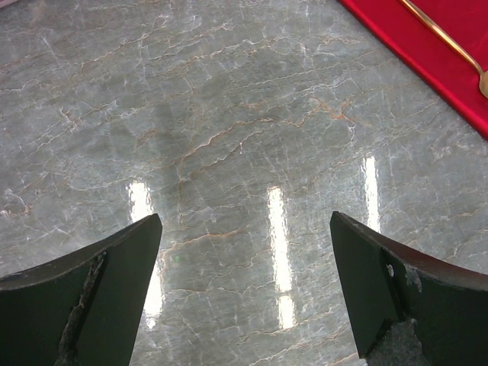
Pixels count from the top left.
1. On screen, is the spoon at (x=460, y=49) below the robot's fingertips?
no
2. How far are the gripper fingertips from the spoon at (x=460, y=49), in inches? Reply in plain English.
roughly 14.7 inches
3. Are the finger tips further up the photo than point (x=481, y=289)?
yes
